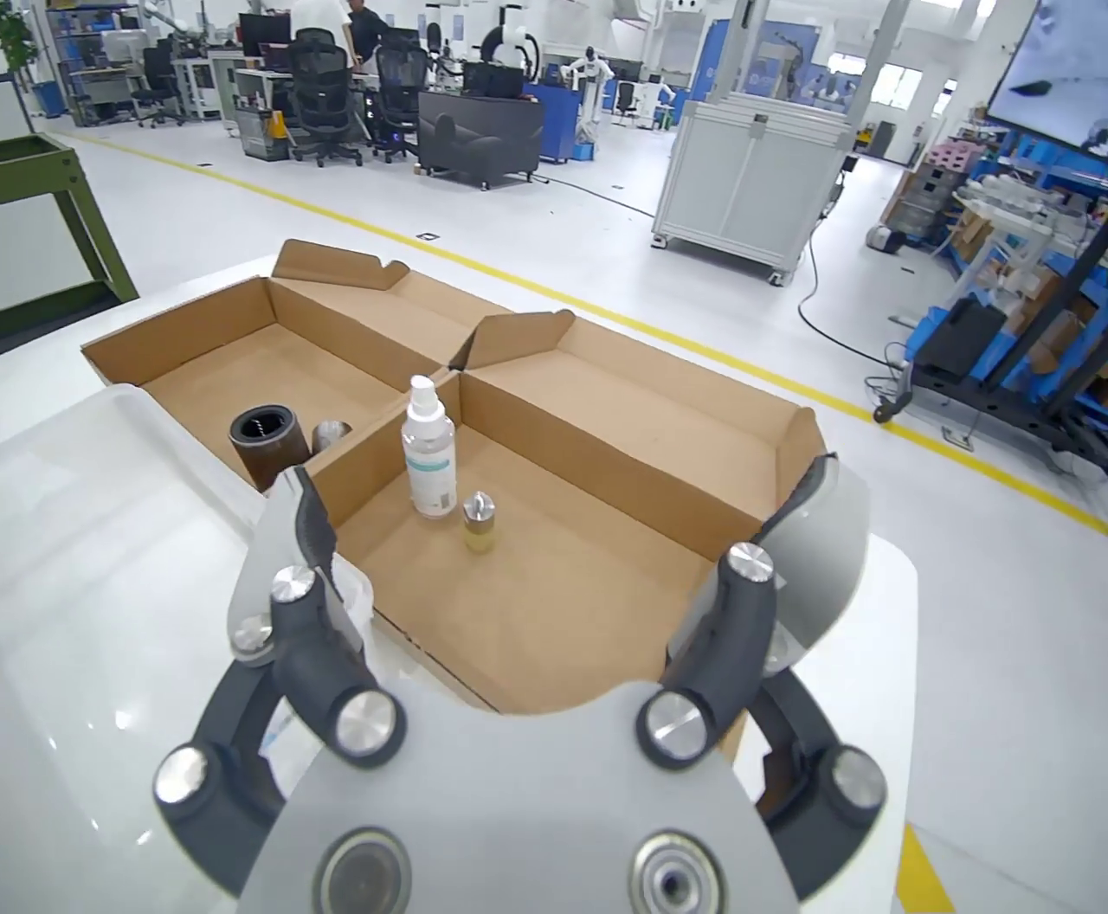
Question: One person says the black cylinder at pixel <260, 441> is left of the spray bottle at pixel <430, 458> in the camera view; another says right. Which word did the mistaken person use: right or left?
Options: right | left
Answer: right

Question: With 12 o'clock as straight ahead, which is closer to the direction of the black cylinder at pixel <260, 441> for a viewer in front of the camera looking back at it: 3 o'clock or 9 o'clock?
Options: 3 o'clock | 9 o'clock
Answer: 3 o'clock

